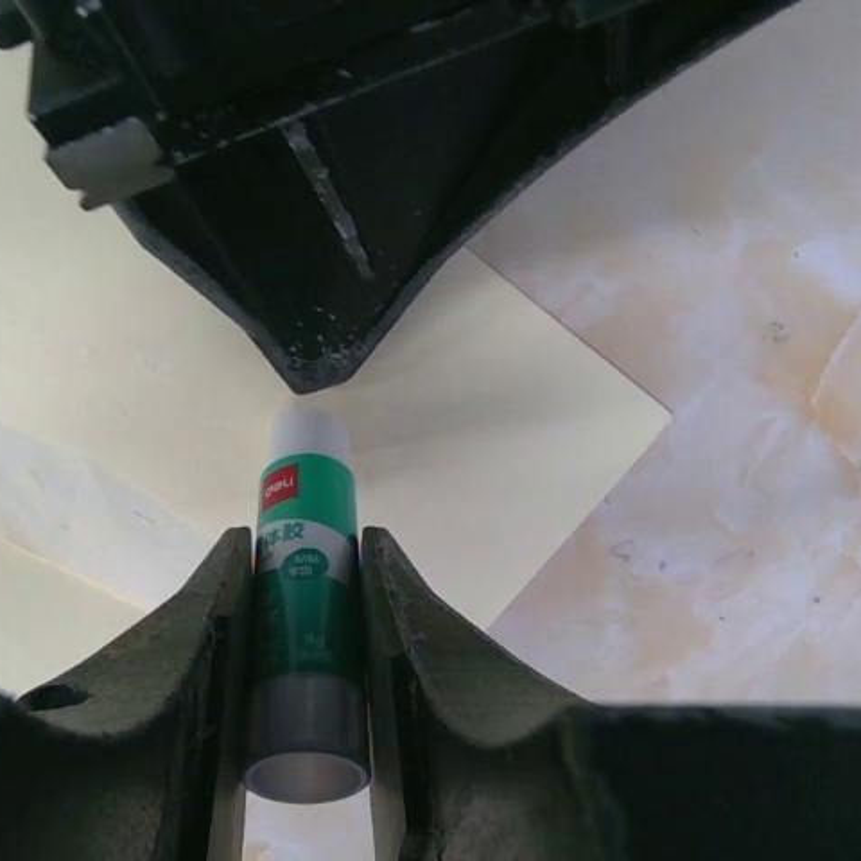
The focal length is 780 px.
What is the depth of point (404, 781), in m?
0.080
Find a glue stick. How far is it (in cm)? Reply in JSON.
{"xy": [307, 730], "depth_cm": 11.2}
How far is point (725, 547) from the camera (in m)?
0.208
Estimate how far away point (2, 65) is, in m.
0.136
